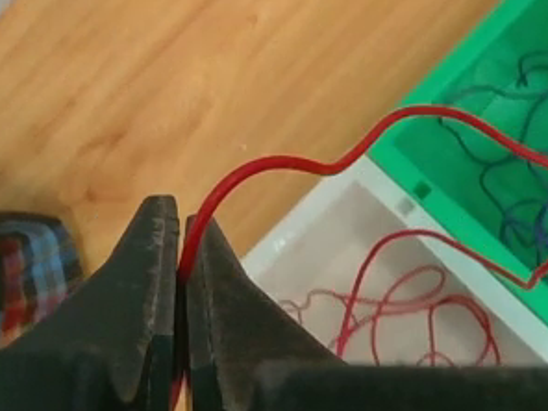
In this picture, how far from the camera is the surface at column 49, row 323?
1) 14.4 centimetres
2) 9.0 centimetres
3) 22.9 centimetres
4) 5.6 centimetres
2
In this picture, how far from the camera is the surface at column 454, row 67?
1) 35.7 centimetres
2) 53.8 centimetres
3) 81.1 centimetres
1
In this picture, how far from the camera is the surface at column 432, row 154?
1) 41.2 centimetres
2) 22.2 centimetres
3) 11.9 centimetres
1
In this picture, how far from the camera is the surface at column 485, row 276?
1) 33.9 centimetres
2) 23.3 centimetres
1
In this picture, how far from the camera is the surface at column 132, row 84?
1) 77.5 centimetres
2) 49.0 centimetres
2
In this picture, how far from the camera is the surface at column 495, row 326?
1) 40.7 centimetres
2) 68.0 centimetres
1
